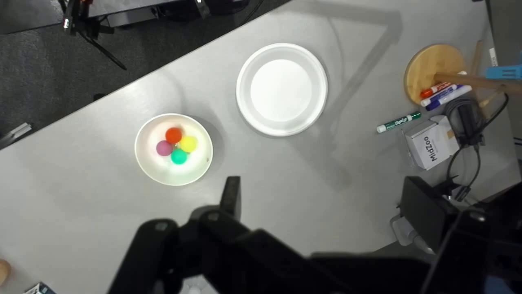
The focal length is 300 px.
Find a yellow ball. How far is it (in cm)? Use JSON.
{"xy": [189, 141], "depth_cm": 72.2}
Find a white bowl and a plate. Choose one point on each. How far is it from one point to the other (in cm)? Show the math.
White bowl: at (171, 174), depth ≈ 76.0 cm
Plate: at (282, 87), depth ≈ 74.0 cm
Offset across the image ≈ 35.4 cm
Depth offset = 76.0 - 74.0 = 2.0 cm
Total distance = sqrt(offset across the image^2 + depth offset^2) = sqrt(35.4^2 + 2.0^2) = 35.5 cm
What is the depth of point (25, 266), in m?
0.825
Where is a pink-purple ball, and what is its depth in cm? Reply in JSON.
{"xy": [164, 147], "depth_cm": 72.0}
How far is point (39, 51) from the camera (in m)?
1.346
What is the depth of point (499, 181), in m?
0.898
